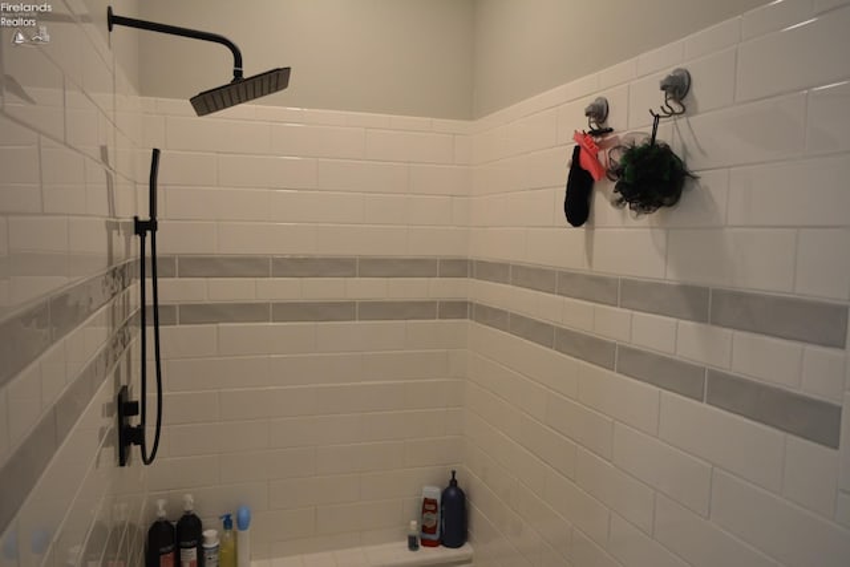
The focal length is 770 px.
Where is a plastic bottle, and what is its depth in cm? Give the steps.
Pixel: (453, 514)
Opposite edges: (453, 470), (454, 546)
Span in the image = sqrt((454 - 453)**2 + (546 - 470)**2) = 76 px
Physical span ~ 24.3 cm
Distance = focal length * physical span / span in the image = 770 * 24.3 / 76 = 246.2 cm
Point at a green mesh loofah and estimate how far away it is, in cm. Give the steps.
Pixel: (648, 177)
Opposite edges: (614, 189), (684, 165)
Span in the image = sqrt((684 - 614)**2 + (189 - 165)**2) = 74 px
Physical span ~ 14.7 cm
Distance = focal length * physical span / span in the image = 770 * 14.7 / 74 = 153.0 cm
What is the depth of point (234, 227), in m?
2.282
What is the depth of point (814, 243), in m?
1.306
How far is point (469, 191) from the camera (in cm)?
250.5
